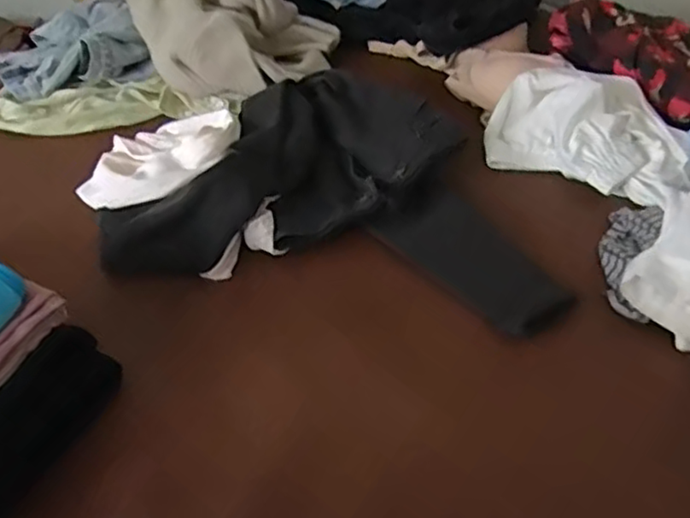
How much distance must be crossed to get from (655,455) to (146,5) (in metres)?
1.00

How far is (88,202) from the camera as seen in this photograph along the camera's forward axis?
2.817ft

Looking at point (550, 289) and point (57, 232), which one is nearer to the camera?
point (550, 289)

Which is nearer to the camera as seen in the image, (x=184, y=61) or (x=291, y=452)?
(x=291, y=452)

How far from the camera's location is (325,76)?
1.01 metres

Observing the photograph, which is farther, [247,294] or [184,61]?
[184,61]

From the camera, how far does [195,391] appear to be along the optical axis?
691mm

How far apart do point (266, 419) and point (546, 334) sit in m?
0.33

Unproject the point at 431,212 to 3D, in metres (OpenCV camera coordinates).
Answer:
(0.108, -0.058, 0.801)

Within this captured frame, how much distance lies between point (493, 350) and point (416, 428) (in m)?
0.13

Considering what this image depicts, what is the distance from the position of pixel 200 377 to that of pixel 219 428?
0.198 ft

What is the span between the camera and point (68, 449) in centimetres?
60.3

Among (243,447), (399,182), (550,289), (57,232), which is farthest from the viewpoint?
(57,232)

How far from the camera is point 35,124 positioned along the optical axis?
102.4cm

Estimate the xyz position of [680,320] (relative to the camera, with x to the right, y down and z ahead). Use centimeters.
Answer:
(36.9, 6.7, 71.0)

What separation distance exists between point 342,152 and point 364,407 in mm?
353

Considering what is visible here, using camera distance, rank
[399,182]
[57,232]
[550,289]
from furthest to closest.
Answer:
[57,232], [399,182], [550,289]

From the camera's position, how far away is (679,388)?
2.303ft

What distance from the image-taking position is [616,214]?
855 mm

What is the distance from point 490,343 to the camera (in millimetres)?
752

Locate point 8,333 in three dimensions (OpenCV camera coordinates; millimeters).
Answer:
(-288, 64, 553)

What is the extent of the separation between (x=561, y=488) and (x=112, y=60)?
92.0 cm

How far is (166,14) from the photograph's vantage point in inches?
42.87
